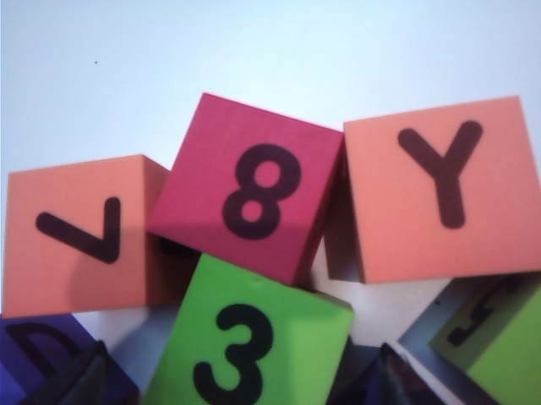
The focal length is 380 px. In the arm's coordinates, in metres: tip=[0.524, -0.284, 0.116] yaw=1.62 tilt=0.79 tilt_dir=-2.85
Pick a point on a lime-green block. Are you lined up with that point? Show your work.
Lime-green block: at (296, 329)
Spot straight below the gripper: (258, 349)
Offset right in the image ~ 0.011 m
Offset up in the image ~ 0.006 m
Image right, in the arm's axes = (cos(yaw), sin(yaw)) = (cos(1.62), sin(1.62)) = (-0.049, 0.999)
Image up, in the arm's axes = (-sin(yaw), cos(yaw)) = (-0.999, -0.049)
Move = offset right * image right + offset up * image up = 0.011 * (-0.049, 0.999) + 0.006 * (-0.999, -0.049) = (-0.007, 0.011) m
Target = tip + move = (0.524, -0.284) + (-0.007, 0.011) = (0.517, -0.273) m
Distance to move = sqrt((-0.007)**2 + 0.011**2) = 0.013 m
Lined up (within 0.02 m)? 0.013 < 0.02, so yes
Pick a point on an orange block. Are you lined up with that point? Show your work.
Orange block: at (81, 253)
Spot straight below the gripper: (258, 349)
Offset right in the image ~ -0.059 m
Offset up in the image ~ 0.028 m
Image right, in the arm's axes = (cos(yaw), sin(yaw)) = (cos(1.62), sin(1.62)) = (-0.049, 0.999)
Image up, in the arm's axes = (-sin(yaw), cos(yaw)) = (-0.999, -0.049)
Move = offset right * image right + offset up * image up = -0.059 * (-0.049, 0.999) + 0.028 * (-0.999, -0.049) = (-0.025, -0.060) m
Target = tip + move = (0.524, -0.284) + (-0.025, -0.060) = (0.499, -0.344) m
Distance to move = sqrt((-0.025)**2 + (-0.060)**2) = 0.065 m
Lined up (within 0.02 m)? 0.065 >= 0.02, so no
